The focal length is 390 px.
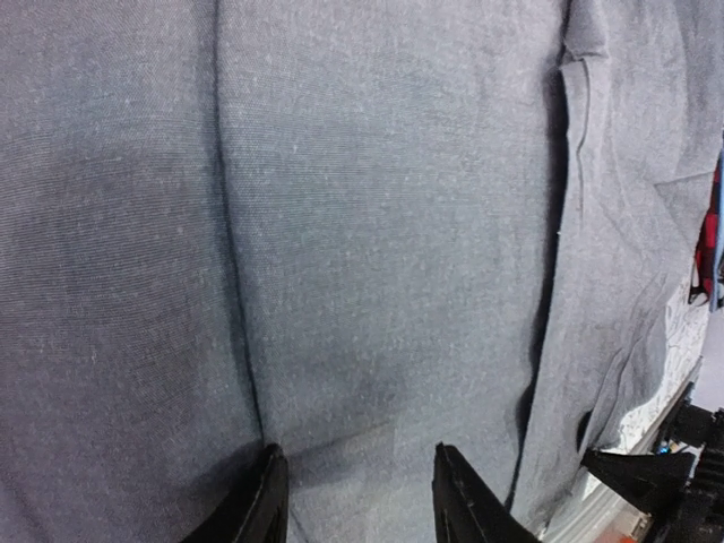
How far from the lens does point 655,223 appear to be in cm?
20.9

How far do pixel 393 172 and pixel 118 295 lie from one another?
0.236ft

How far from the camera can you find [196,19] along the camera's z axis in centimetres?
6.5

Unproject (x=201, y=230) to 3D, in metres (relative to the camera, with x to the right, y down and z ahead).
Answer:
(-0.033, -0.008, 0.076)

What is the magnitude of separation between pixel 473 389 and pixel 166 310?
0.11 meters

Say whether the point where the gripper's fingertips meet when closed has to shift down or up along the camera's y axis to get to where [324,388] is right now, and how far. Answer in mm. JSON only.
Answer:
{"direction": "up", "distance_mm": 20}

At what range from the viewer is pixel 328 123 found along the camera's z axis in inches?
3.38

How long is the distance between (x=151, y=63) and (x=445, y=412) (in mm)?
133

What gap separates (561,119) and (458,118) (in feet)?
0.20

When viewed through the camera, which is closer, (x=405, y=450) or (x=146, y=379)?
(x=146, y=379)

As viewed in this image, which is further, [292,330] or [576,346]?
[576,346]

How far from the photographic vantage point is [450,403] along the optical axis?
0.414ft

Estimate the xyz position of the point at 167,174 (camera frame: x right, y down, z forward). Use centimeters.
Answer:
(-3.8, -1.9, 7.0)

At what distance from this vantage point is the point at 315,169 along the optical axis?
0.09m

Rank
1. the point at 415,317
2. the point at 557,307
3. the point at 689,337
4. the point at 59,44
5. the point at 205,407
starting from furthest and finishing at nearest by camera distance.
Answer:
the point at 689,337
the point at 557,307
the point at 415,317
the point at 205,407
the point at 59,44

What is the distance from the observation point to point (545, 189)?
0.13 metres

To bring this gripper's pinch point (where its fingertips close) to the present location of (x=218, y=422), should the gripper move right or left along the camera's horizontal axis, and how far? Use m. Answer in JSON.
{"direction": "left", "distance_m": 0.034}

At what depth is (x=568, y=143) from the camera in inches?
5.43

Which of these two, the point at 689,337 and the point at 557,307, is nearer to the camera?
the point at 557,307

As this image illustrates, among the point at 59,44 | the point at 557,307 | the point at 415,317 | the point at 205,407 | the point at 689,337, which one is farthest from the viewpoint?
the point at 689,337

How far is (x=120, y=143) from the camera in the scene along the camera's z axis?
6.4cm

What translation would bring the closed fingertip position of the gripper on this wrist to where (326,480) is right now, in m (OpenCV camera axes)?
(-0.010, 0.012, 0.009)

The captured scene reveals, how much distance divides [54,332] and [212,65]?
0.212 ft

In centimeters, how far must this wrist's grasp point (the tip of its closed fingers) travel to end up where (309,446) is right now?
1.5

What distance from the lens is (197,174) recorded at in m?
0.07

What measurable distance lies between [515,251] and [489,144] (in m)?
0.04

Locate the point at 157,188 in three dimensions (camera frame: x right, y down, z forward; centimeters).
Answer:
(-4.0, -1.6, 6.9)
